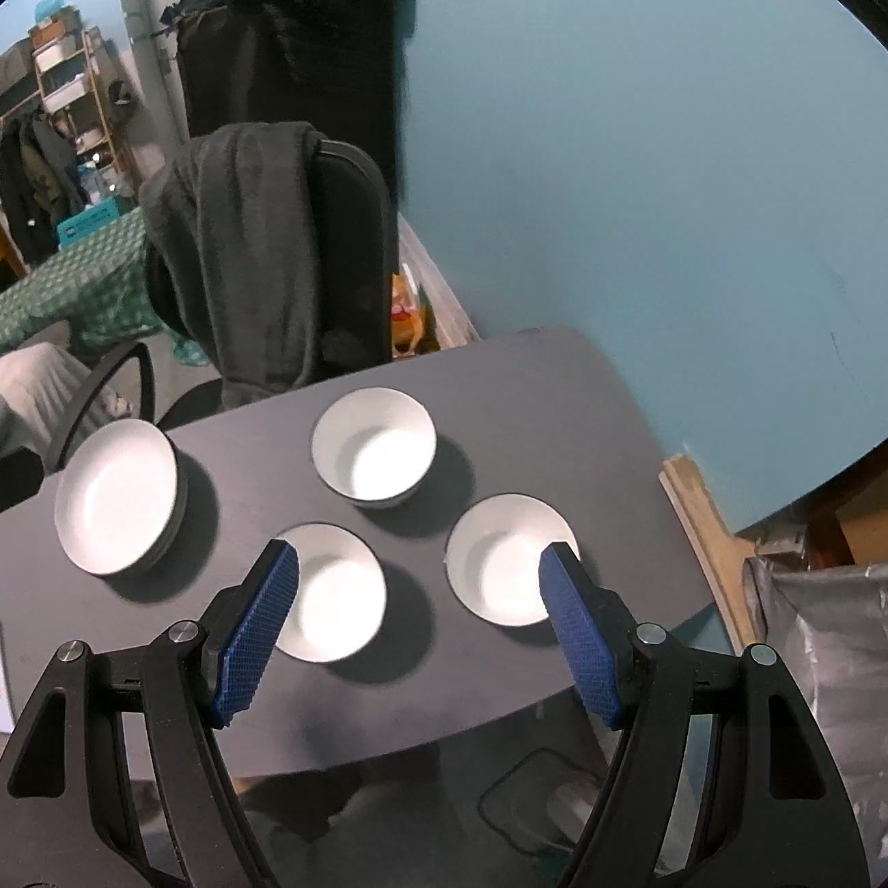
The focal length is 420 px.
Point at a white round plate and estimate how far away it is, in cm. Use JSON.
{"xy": [120, 488], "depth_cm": 36.5}
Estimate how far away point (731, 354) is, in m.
0.282
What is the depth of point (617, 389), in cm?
45.3
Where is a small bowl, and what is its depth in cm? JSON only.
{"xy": [374, 442], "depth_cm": 40.3}
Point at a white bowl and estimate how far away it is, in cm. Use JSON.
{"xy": [496, 547], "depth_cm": 35.2}
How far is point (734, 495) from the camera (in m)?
0.317
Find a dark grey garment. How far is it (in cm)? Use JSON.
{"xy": [230, 223], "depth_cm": 44.5}
